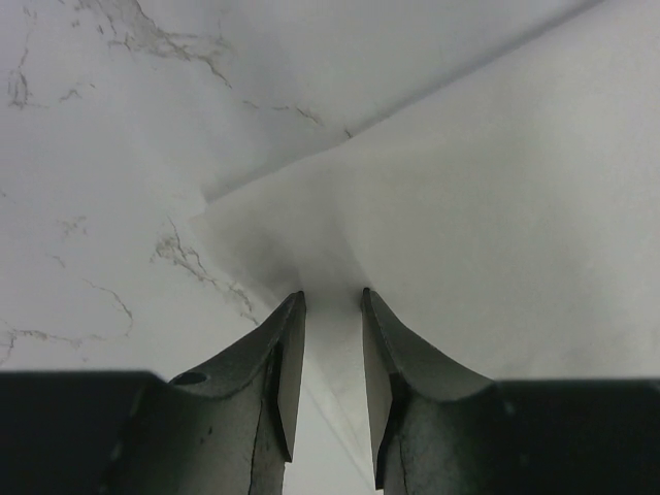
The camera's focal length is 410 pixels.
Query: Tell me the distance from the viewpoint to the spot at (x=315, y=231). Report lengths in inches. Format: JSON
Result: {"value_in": 5.7}
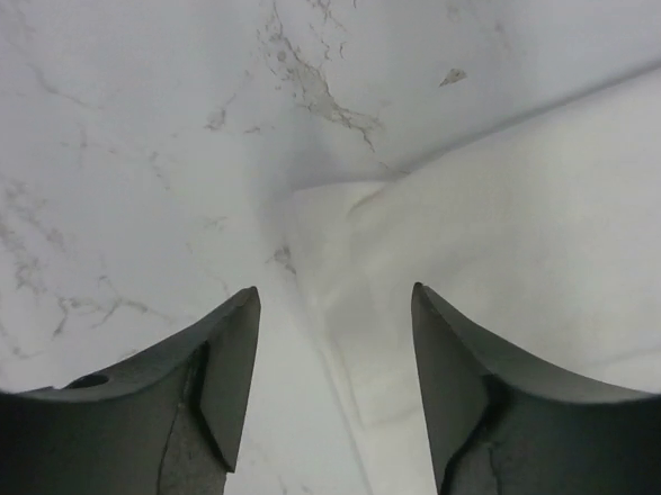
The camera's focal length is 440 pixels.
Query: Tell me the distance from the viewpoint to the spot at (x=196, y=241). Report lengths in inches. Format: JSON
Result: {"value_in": 8.8}
